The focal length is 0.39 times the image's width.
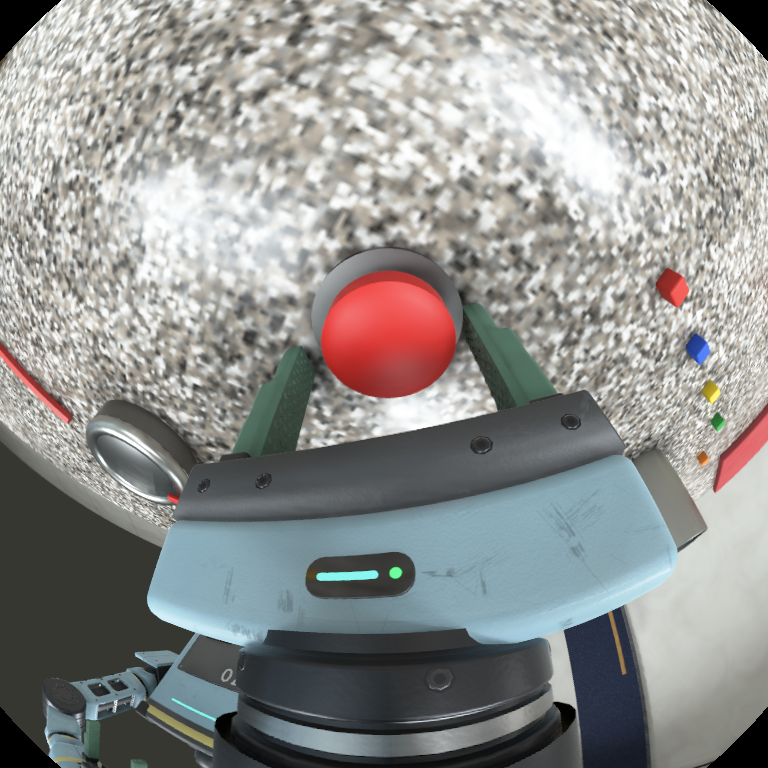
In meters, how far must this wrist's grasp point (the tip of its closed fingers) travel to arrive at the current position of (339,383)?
0.036

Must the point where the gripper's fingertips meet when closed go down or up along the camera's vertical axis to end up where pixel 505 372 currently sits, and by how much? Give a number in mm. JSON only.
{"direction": "down", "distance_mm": 18}

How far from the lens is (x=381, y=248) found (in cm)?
11.9

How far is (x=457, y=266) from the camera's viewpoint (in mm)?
127

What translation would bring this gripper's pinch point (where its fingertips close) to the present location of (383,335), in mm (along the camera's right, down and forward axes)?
(0, 3, -35)

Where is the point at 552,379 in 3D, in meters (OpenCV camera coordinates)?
(0.105, -0.003, 0.168)

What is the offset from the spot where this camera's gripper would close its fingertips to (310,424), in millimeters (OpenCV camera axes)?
(-47, 47, 36)

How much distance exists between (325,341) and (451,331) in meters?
0.051

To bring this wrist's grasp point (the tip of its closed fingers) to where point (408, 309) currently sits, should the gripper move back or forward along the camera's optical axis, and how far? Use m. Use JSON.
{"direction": "back", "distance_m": 0.042}

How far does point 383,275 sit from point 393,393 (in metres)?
0.051

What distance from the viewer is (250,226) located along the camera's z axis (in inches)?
4.43

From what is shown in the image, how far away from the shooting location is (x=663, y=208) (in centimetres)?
9.5

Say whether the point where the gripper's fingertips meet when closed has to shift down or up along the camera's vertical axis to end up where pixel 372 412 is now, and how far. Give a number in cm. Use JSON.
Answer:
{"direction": "down", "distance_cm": 3.9}

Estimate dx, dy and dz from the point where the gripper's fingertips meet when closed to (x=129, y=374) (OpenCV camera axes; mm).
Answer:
(-178, 15, 8)

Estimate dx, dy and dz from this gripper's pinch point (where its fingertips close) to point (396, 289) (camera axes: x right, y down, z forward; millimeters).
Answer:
(5, -13, -45)

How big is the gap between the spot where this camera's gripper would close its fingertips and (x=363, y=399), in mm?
40

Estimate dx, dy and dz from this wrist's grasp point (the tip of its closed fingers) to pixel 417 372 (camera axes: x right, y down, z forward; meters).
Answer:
(0.014, 0.017, -0.024)

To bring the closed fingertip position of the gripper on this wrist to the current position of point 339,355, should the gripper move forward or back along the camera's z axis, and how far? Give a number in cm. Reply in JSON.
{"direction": "back", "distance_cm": 3.0}

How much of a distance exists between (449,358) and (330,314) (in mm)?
53

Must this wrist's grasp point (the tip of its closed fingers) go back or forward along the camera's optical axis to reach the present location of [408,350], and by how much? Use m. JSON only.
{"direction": "back", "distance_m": 0.031}
